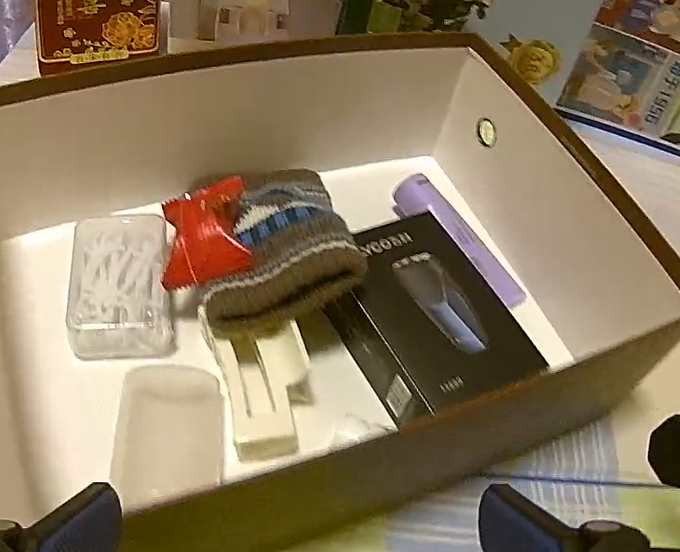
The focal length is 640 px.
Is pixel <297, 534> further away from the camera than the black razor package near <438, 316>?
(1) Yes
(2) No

(2) No

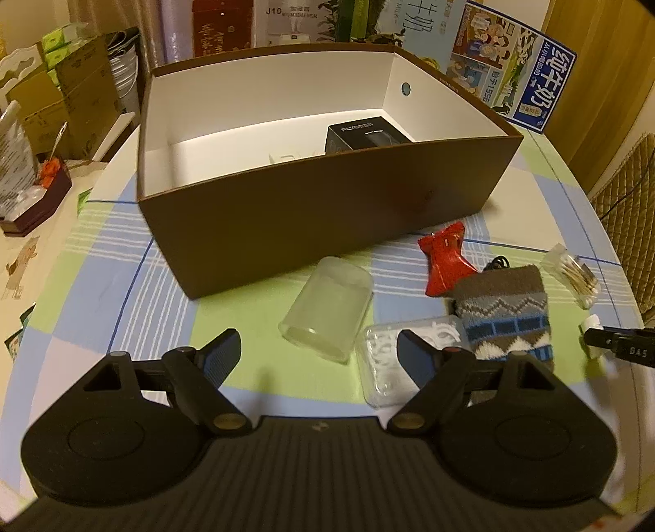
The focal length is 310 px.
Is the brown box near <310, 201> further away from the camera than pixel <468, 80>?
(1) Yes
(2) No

(2) No

